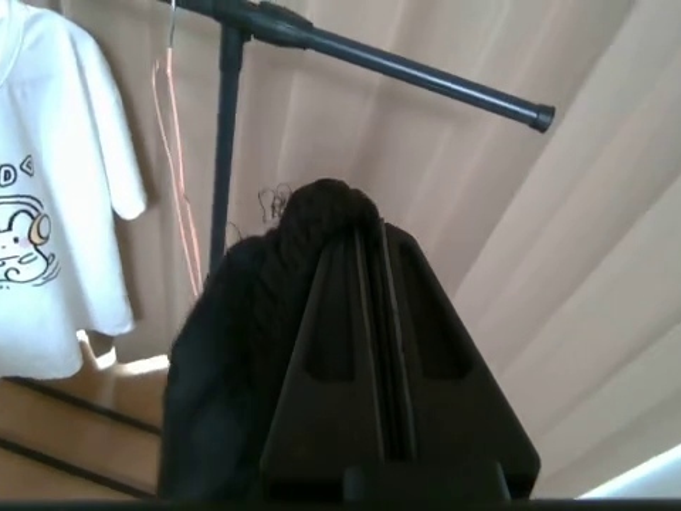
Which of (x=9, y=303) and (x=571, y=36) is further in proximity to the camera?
(x=9, y=303)

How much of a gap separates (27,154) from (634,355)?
113.9cm

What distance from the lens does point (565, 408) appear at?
1093 millimetres

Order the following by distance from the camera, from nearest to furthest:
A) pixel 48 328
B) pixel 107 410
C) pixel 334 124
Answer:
1. pixel 334 124
2. pixel 48 328
3. pixel 107 410

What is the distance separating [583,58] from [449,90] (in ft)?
1.108

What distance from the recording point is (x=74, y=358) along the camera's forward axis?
3.345ft

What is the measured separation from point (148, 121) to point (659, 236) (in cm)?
87.3

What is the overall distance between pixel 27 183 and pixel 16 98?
13.6 centimetres

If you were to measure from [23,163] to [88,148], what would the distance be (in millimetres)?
100

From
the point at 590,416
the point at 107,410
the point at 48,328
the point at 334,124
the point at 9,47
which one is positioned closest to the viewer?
the point at 9,47

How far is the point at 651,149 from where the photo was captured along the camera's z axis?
663mm

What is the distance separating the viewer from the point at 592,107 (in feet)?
2.115

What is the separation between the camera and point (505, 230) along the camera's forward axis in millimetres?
807

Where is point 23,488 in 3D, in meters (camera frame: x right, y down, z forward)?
(-0.792, 0.583, 1.145)

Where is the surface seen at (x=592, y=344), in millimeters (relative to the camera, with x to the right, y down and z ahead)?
(503, 177, 932)

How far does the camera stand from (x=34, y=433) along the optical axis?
4.114 feet

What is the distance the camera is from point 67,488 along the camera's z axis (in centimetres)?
116.1

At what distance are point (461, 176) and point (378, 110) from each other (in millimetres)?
177

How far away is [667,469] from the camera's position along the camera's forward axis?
1.093m

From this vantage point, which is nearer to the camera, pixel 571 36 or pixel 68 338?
pixel 571 36

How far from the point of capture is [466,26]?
2.037ft

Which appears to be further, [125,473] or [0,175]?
[125,473]

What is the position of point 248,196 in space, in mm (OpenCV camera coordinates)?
(-173, -111, 883)
